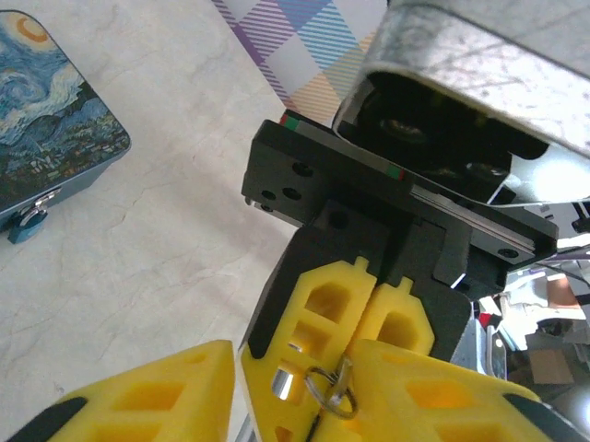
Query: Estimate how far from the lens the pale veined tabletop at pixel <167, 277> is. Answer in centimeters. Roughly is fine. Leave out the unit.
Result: 37
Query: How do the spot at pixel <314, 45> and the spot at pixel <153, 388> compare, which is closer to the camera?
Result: spot at pixel <153, 388>
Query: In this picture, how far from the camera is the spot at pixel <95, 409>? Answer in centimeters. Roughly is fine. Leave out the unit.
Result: 6
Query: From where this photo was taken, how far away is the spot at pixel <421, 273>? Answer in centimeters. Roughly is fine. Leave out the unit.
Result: 10
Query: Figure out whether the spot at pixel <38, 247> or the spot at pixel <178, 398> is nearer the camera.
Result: spot at pixel <178, 398>
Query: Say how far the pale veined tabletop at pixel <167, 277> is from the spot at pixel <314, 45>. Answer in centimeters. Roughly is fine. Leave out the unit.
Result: 55
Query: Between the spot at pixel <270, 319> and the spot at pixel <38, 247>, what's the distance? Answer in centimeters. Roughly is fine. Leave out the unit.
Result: 28
